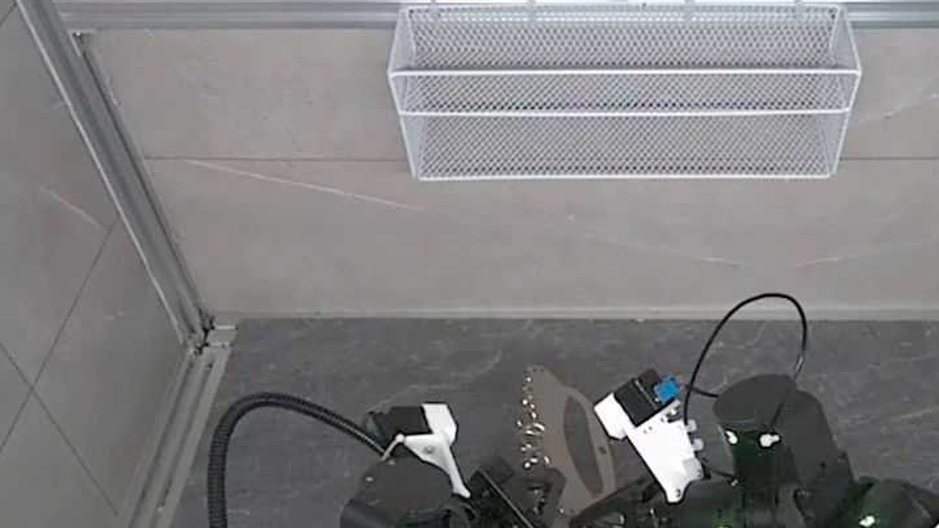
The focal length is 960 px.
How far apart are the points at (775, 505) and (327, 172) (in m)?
0.721
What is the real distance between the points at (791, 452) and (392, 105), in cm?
52.3
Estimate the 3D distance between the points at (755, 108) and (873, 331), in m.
0.423
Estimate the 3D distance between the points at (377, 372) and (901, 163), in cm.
66.6
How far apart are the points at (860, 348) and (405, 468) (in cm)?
76.2
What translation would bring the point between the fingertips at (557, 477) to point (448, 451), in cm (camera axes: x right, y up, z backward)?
-7.8, 2.4, 6.2
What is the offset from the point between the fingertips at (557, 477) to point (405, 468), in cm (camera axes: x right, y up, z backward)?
-8.6, 2.0, 17.6
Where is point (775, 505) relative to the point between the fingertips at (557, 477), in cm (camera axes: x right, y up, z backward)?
14.8, -0.5, 16.0
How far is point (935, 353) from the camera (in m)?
1.199
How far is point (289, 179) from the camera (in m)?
1.099
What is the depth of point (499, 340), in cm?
120.6
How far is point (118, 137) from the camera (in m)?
1.035
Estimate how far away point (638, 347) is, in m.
1.202
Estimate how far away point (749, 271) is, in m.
1.208
